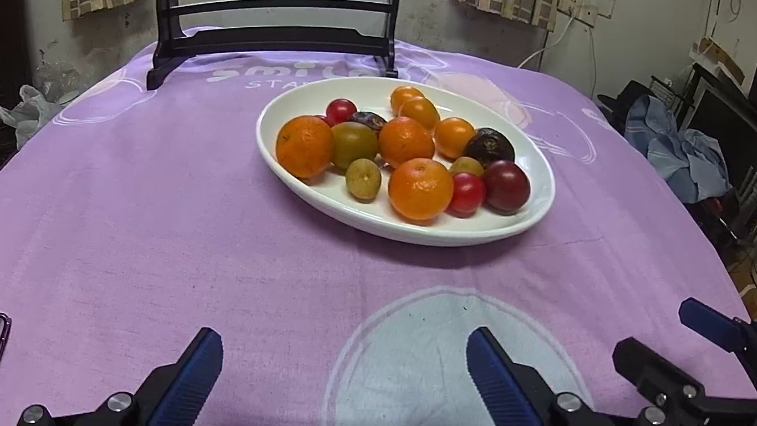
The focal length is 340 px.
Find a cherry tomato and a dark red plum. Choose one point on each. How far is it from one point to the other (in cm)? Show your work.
Cherry tomato: pixel (466, 193), depth ≈ 22.4 cm
Dark red plum: pixel (506, 186), depth ≈ 22.5 cm
Difference across the image ≈ 3.4 cm
Depth difference = 22.5 - 22.4 = 0.1 cm
Total distance = sqrt(difference across the image^2 + depth difference^2) = sqrt(3.4^2 + 0.1^2) = 3.4 cm
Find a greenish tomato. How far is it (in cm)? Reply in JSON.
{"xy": [354, 144], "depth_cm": 24.1}
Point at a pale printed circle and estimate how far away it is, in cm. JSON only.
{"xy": [437, 409], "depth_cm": 14.9}
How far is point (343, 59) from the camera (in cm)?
47.1
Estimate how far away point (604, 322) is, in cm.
18.8
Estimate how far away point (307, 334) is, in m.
0.175
